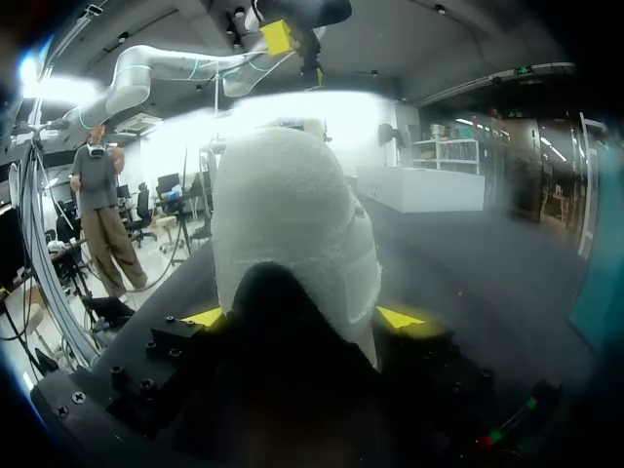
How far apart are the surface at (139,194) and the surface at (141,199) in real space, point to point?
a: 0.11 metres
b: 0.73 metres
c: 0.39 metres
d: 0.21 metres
a
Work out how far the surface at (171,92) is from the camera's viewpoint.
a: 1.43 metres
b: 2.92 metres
b
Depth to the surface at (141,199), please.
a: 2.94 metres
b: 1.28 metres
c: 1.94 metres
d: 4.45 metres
a
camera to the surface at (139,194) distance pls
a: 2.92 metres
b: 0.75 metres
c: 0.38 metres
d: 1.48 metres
a
